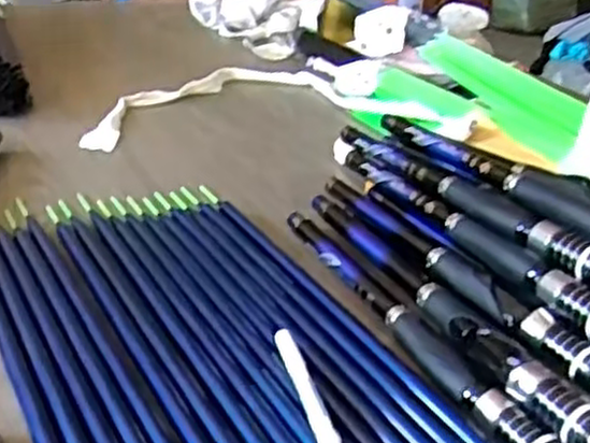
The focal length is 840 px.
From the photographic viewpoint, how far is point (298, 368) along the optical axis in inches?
21.48

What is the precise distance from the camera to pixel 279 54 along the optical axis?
1348mm

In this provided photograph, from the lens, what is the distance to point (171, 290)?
651 mm

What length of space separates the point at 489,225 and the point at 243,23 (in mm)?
909

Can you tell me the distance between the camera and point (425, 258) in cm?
67.9

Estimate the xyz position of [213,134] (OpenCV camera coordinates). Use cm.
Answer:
(-9.7, -10.3, 99.3)

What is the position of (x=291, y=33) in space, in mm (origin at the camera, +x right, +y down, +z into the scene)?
(-6, -312, 1385)

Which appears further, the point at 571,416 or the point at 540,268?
the point at 540,268

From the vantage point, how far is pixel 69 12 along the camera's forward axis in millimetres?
1521

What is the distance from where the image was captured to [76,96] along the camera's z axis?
3.457 feet

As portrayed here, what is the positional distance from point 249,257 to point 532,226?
8.98 inches

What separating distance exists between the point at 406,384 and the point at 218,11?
3.562 feet

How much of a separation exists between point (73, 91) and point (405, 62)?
0.475m

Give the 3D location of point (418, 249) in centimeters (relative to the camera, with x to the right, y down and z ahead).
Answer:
(10.1, 2.3, 68.8)

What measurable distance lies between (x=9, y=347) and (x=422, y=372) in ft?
0.924

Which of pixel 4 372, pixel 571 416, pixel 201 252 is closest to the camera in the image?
pixel 571 416

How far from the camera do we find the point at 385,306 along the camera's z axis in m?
0.643

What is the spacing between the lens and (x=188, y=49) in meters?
1.322

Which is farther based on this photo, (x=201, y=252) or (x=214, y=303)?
(x=201, y=252)

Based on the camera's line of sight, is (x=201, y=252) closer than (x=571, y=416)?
No

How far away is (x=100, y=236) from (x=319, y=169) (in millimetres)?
268

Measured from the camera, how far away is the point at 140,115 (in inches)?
40.17

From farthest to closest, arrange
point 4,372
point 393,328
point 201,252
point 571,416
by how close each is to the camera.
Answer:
point 201,252 → point 393,328 → point 4,372 → point 571,416
